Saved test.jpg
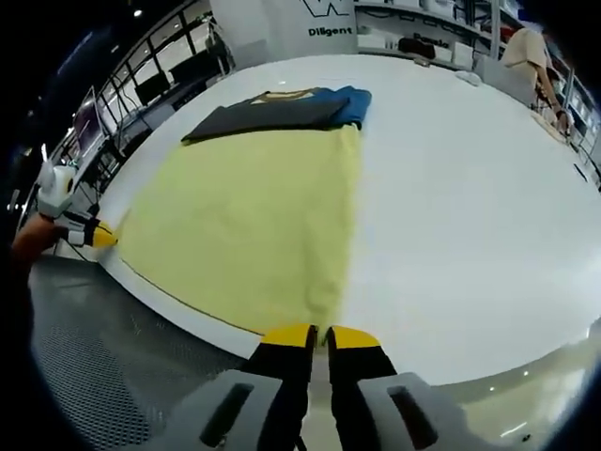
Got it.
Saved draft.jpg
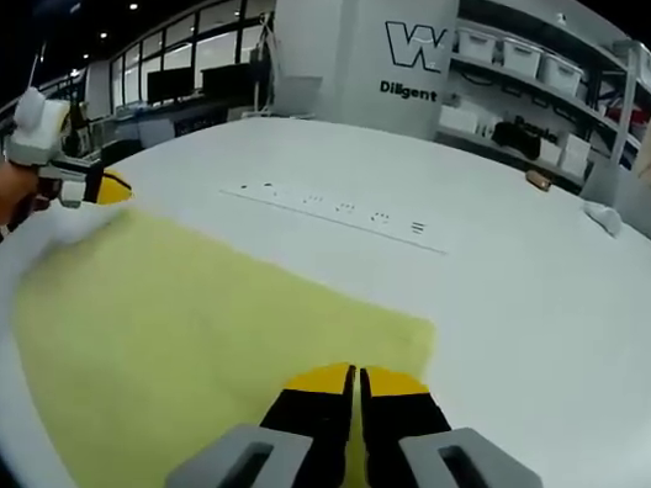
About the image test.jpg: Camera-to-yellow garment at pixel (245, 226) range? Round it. Around 17 centimeters
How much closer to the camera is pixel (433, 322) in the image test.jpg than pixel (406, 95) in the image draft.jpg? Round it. 188 centimeters
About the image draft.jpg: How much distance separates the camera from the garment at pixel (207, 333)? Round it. Around 14 centimeters
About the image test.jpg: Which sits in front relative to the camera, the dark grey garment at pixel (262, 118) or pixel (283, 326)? Pixel (283, 326)
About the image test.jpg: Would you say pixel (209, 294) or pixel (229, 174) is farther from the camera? Pixel (229, 174)
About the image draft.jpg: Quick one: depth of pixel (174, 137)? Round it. Around 167 centimeters
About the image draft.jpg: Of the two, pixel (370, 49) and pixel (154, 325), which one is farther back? Pixel (370, 49)
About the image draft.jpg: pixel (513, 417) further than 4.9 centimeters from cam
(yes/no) Yes
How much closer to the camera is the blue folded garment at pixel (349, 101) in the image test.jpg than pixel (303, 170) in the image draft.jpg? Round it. 14 centimeters
